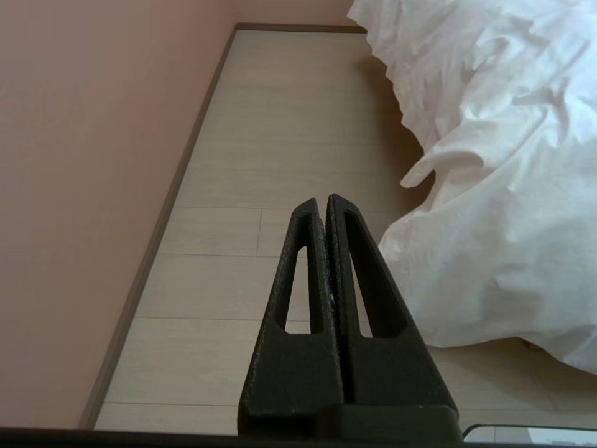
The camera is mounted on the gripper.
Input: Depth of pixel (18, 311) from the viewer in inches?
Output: Somewhere near 20.6 inches.
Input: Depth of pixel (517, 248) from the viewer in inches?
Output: Somewhere near 21.6 inches.
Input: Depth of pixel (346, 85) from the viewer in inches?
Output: Somewhere near 76.8 inches.
